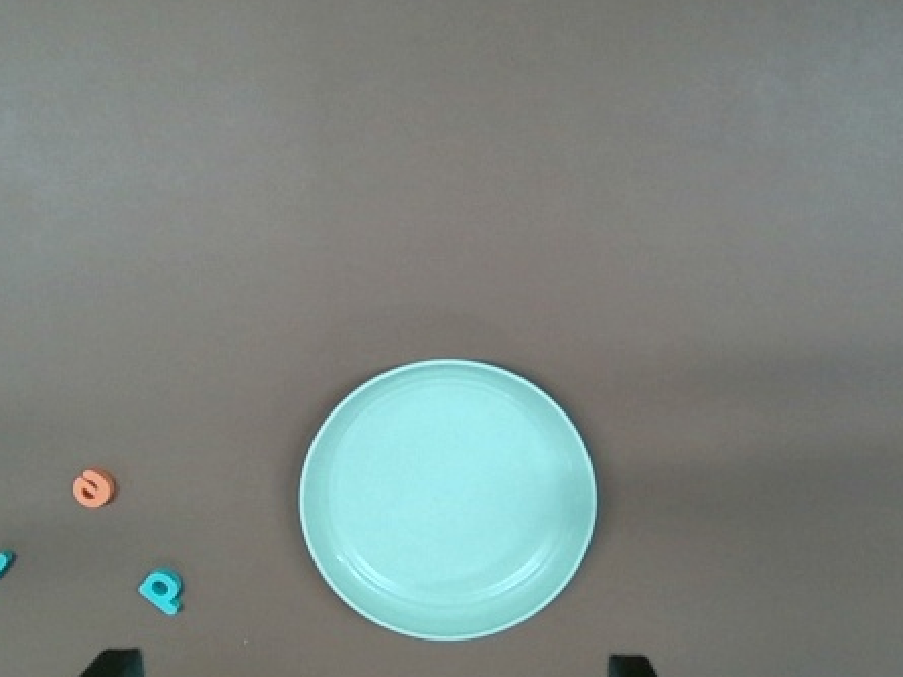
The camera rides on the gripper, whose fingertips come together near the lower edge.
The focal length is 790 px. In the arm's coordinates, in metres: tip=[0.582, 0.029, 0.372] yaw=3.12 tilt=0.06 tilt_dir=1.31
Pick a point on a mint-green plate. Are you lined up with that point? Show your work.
Mint-green plate: at (445, 485)
Spot straight below the gripper: (421, 381)
Offset right in the picture ≈ 0.016 m
Offset up in the picture ≈ -0.076 m
Picture right, in the arm's axes = (cos(yaw), sin(yaw)) = (cos(3.12), sin(3.12)) = (-1.000, 0.022)
Picture up, in the arm's axes = (-sin(yaw), cos(yaw)) = (-0.022, -1.000)
Move = offset right × picture right + offset up × picture up = 0.016 × (-1.000, 0.022) + (-0.076) × (-0.022, -1.000) = (-0.014, 0.076) m
Goal = tip + move = (0.582, 0.029) + (-0.014, 0.076) = (0.568, 0.105) m
Length of the move = √((-0.014)² + 0.076²) = 0.077 m
Lined up (within 0.02 m)? 0.077 ≥ 0.02, so no
